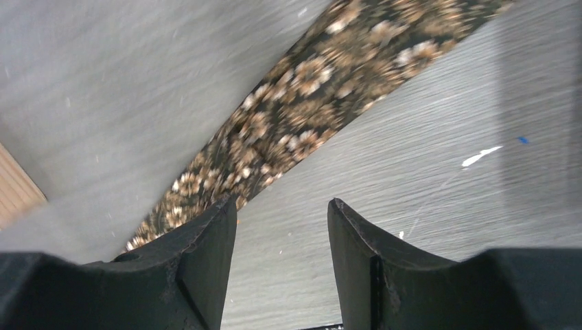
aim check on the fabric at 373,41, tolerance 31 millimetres No
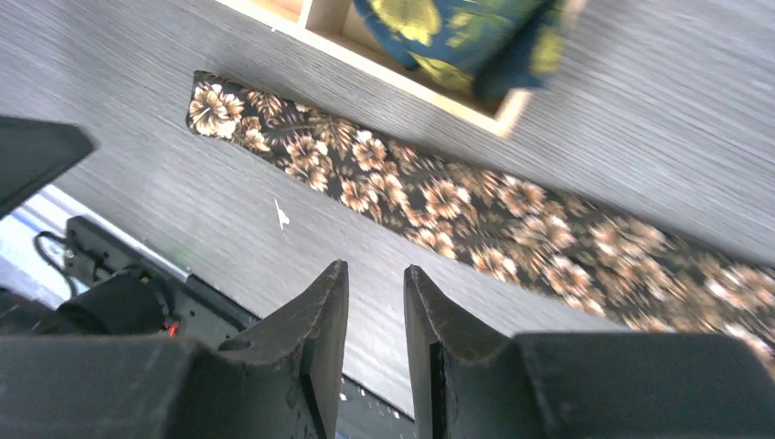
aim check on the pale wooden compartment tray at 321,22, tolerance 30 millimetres No
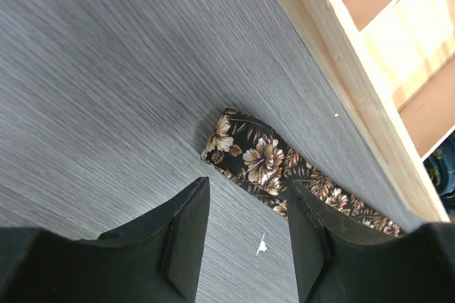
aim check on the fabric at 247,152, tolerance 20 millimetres Yes
